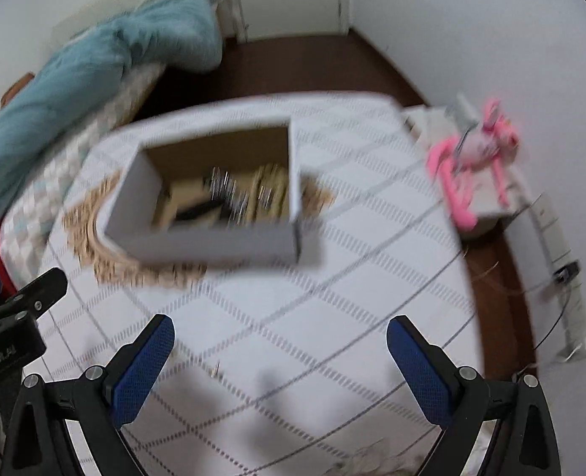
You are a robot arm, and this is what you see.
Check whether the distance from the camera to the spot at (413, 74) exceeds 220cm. no
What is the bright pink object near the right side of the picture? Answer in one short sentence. It looks like a pink soft toy.
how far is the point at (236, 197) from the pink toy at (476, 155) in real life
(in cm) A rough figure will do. 68cm
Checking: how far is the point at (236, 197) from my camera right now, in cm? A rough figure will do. 28cm
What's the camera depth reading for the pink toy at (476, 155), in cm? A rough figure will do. 58cm
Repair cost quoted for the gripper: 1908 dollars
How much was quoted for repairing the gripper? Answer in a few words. 1908 dollars
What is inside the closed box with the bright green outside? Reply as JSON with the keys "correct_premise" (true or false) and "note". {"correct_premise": false, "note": "The box is open and its outside is white or grey, not bright green."}
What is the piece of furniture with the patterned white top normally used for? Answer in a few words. Putting things on
